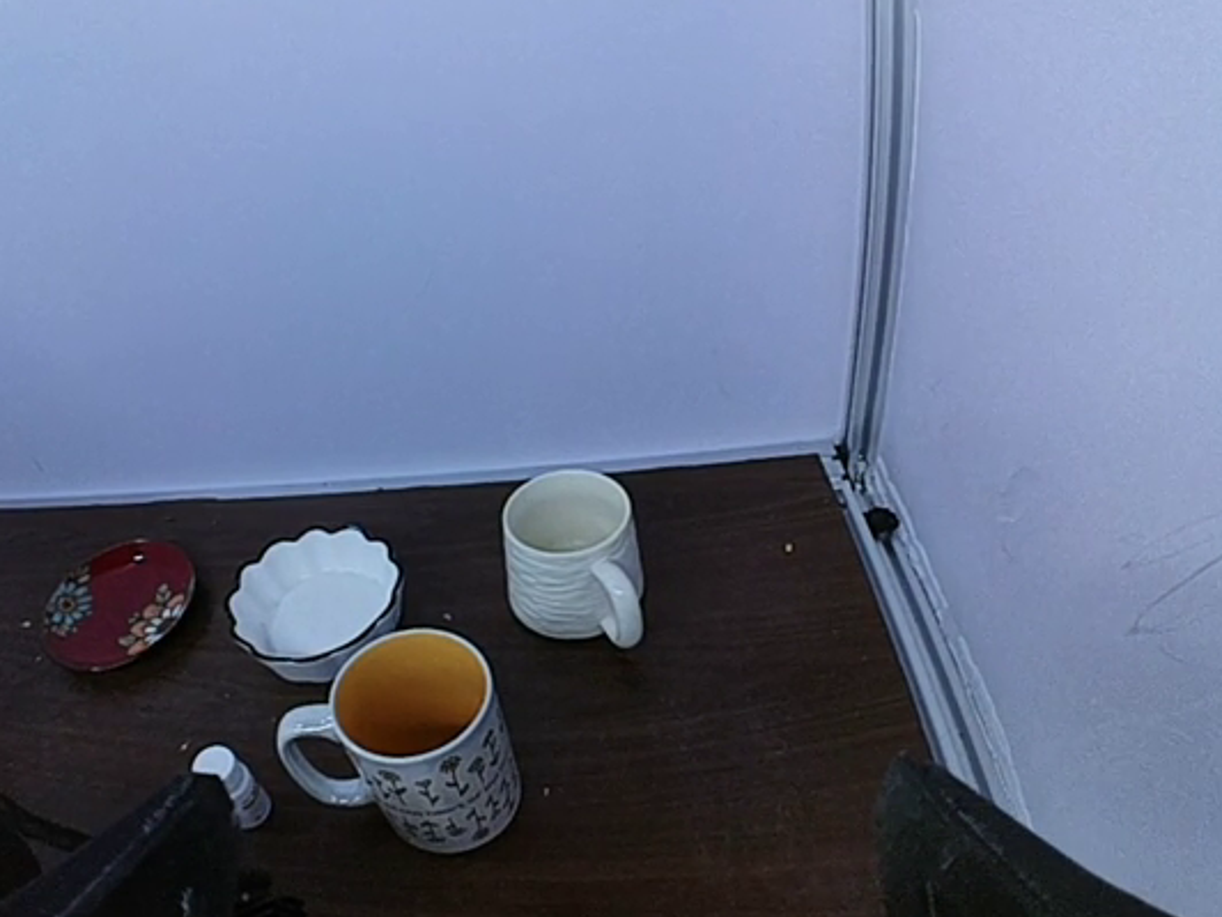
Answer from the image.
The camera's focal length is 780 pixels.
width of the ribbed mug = 0.092 metres.
